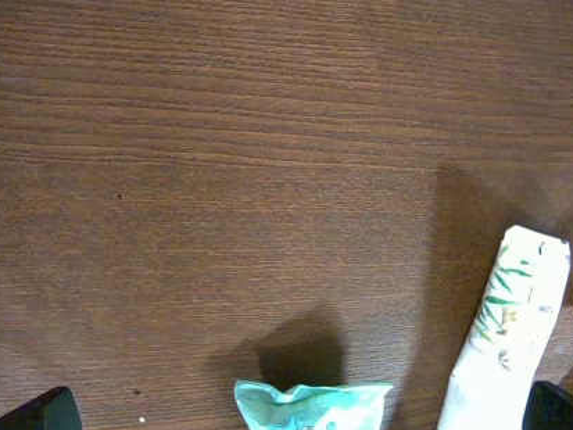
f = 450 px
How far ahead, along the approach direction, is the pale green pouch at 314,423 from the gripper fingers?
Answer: 3.8 inches
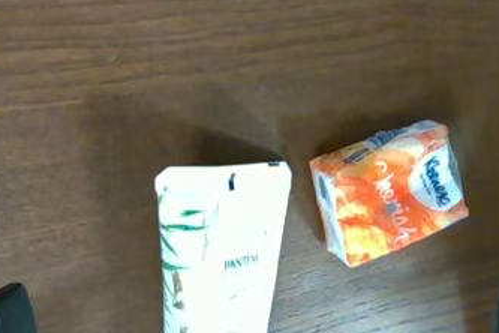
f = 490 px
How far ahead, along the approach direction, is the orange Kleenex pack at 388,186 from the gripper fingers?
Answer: 5.1 inches
